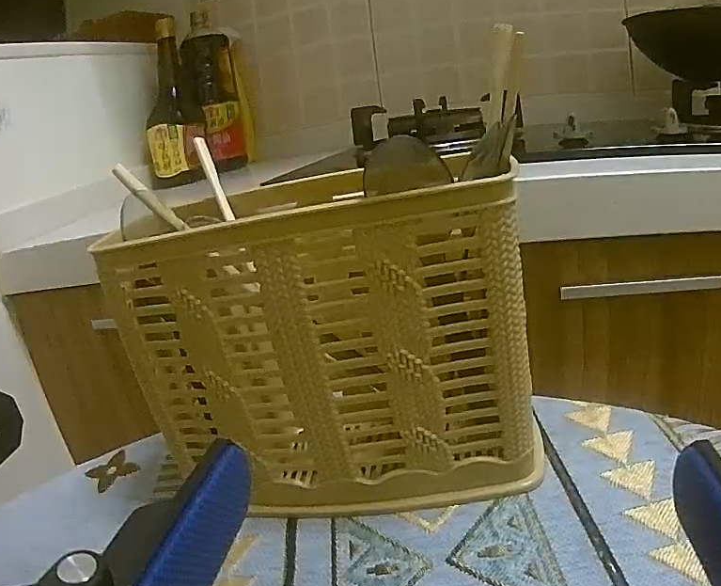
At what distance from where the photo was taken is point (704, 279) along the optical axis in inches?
16.12

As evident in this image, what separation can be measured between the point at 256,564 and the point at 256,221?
6.03 inches

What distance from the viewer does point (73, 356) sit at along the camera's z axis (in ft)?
2.065

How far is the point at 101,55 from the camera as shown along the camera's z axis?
800 millimetres

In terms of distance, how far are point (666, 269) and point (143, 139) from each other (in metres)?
0.834

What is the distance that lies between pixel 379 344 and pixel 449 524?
0.090 metres

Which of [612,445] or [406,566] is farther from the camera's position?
[612,445]

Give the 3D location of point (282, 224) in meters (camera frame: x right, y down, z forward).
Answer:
(-0.030, -0.026, 0.217)

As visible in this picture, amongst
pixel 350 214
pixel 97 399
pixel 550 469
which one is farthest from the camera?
pixel 97 399

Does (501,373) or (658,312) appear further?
(658,312)

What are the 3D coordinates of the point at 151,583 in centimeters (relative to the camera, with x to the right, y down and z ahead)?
(-3.2, 4.1, 7.3)

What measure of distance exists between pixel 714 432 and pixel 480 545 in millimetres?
137

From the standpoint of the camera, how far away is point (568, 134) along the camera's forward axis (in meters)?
0.525

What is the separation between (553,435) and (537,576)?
0.320ft

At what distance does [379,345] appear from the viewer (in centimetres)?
23.2

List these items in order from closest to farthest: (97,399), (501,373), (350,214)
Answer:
1. (350,214)
2. (501,373)
3. (97,399)

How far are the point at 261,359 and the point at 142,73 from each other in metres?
0.852

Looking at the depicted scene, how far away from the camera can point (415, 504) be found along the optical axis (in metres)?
0.258

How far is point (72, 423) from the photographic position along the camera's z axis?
2.224 feet

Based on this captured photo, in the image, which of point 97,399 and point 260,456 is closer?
point 260,456

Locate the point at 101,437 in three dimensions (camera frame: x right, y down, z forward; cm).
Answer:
(-33.5, 17.8, 66.9)

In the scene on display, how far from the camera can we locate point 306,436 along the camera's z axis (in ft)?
0.836

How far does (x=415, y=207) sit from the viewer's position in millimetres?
208
